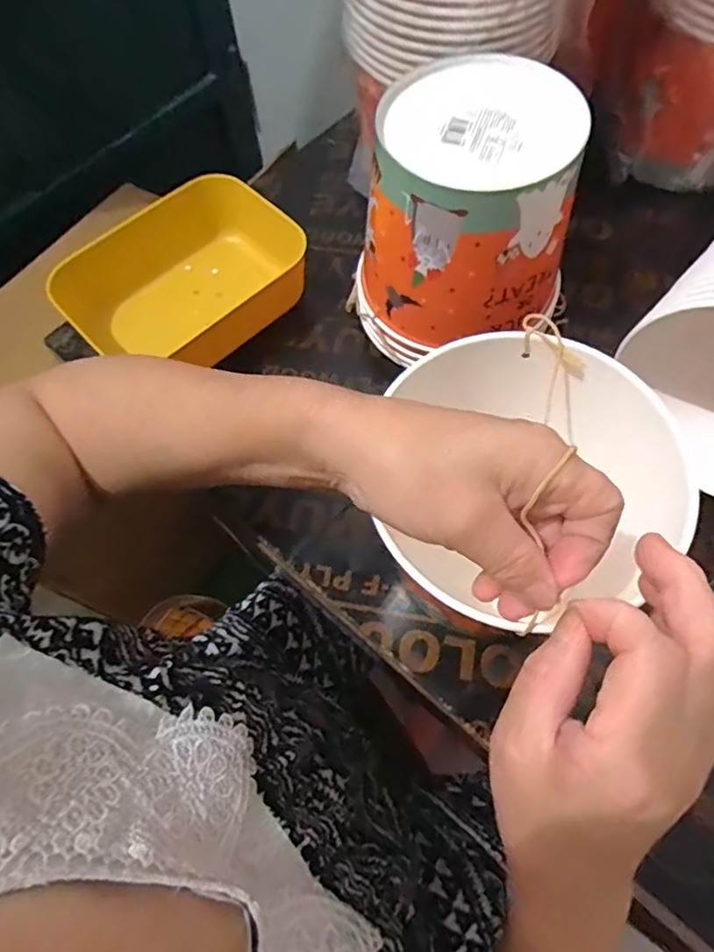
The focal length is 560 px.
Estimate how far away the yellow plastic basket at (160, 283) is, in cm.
49.3
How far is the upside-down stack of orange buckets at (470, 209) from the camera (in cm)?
42.5
